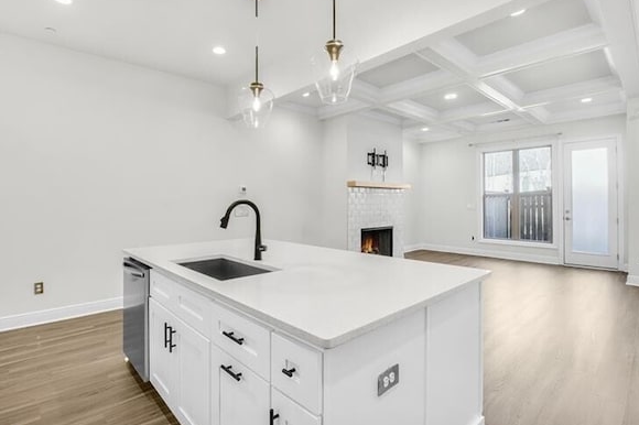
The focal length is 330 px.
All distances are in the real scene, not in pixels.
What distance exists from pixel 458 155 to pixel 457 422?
23.0 feet

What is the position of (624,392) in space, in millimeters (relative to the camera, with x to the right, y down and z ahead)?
(1871, 1110, 2105)

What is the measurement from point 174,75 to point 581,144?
6678mm

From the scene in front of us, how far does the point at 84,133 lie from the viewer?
3445mm

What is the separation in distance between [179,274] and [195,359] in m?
0.40

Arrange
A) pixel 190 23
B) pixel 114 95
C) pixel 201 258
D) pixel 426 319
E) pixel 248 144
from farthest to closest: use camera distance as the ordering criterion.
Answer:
pixel 248 144 → pixel 114 95 → pixel 190 23 → pixel 201 258 → pixel 426 319

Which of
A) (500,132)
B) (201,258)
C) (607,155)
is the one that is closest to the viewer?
(201,258)

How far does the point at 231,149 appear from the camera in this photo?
458 cm

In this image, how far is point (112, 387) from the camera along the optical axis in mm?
2106

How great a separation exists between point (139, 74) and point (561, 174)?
6955 mm

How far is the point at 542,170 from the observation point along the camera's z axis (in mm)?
6619

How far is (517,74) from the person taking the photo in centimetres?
442

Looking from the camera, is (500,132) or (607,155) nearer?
(607,155)

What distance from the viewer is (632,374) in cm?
232

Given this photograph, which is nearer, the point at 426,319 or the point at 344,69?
the point at 426,319

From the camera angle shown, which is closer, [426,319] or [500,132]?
[426,319]

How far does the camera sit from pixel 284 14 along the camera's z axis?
2.80 meters

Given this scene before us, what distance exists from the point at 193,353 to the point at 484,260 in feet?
21.6

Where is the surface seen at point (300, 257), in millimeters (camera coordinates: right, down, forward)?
(-125, 284, 2110)

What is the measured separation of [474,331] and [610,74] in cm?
469

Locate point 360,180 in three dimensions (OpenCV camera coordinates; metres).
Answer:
(0.69, -0.54, 5.68)

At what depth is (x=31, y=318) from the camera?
3.15m

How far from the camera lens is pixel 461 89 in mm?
4840
